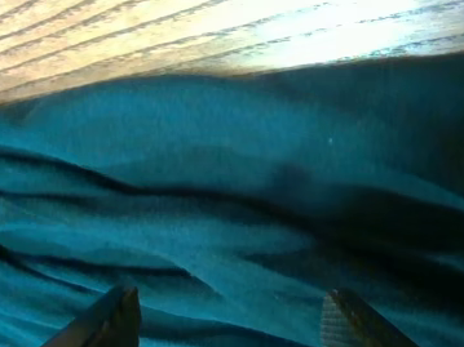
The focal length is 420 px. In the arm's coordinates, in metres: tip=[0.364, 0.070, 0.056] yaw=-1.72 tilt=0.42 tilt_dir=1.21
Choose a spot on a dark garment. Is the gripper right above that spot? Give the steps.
Dark garment: pixel (427, 182)
Going straight down, the gripper lands at: (300, 200)
Error right in the picture ~ 0.039 m
Error up in the picture ~ 0.015 m
Picture right, in the arm's axes = (cos(yaw), sin(yaw)) = (cos(-1.72), sin(-1.72)) = (-0.149, -0.989)
Picture up, in the arm's axes = (-sin(yaw), cos(yaw)) = (0.989, -0.149)
Move = error right * picture right + error up * picture up = 0.039 * (-0.149, -0.989) + 0.015 * (0.989, -0.149) = (0.009, -0.041) m
New position = tip + move = (0.364, 0.070) + (0.009, -0.041) = (0.373, 0.029) m
Length of the move = sqrt(0.009**2 + (-0.041)**2) = 0.042 m
Lined up (within 0.02 m)? 0.042 >= 0.02, so no
